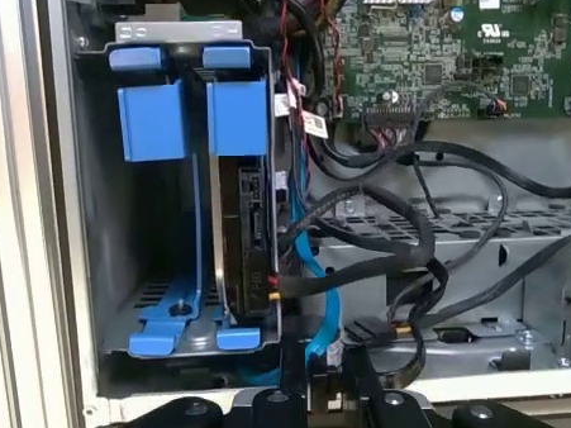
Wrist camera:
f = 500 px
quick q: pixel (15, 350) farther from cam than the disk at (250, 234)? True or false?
True
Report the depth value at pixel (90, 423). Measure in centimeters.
About 17.9 centimeters
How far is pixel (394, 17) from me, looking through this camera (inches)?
About 12.2 inches
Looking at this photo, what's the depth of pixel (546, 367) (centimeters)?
About 21.0 centimeters
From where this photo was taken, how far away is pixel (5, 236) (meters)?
About 0.332 meters
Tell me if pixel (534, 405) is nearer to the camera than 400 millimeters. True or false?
True
